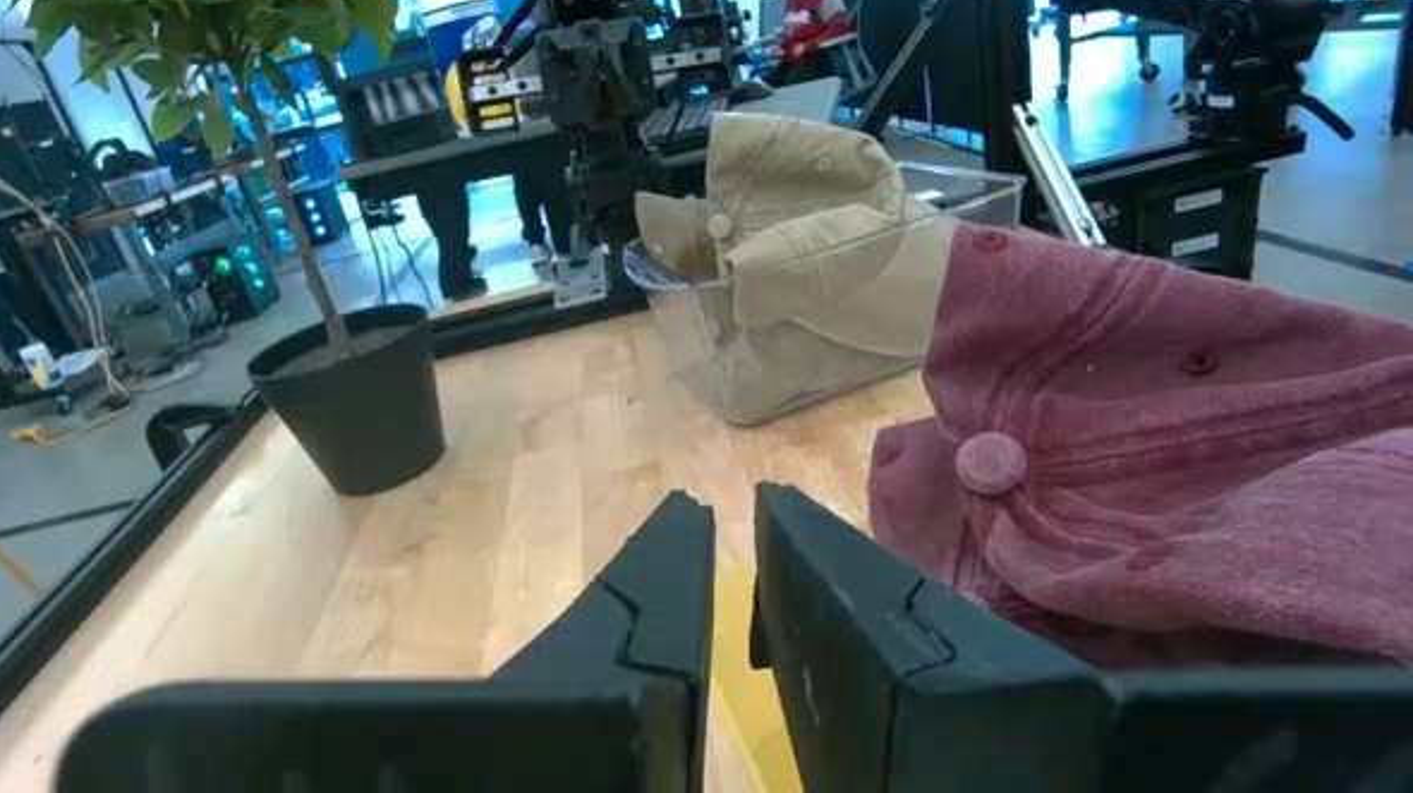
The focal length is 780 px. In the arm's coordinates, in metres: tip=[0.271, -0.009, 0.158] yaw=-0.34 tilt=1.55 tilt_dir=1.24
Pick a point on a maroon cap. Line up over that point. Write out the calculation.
Maroon cap: pixel (1150, 489)
Spot straight below the gripper: below the image
Gap right in the image ~ 0.105 m
Gap up in the image ~ 0.078 m
Image right, in the arm's axes = (cos(yaw), sin(yaw)) = (cos(-0.34), sin(-0.34)) = (0.943, -0.333)
Image up, in the arm's axes = (-sin(yaw), cos(yaw)) = (0.333, 0.943)
Move = gap right * image right + gap up * image up = 0.105 * (0.943, -0.333) + 0.078 * (0.333, 0.943) = (0.125, 0.039) m
Goal = tip + move = (0.271, -0.009) + (0.125, 0.039) = (0.396, 0.030) m
Distance to move = sqrt(0.125**2 + 0.039**2) = 0.131 m
Lined up already (within 0.02 m)? 0.131 >= 0.02, so no
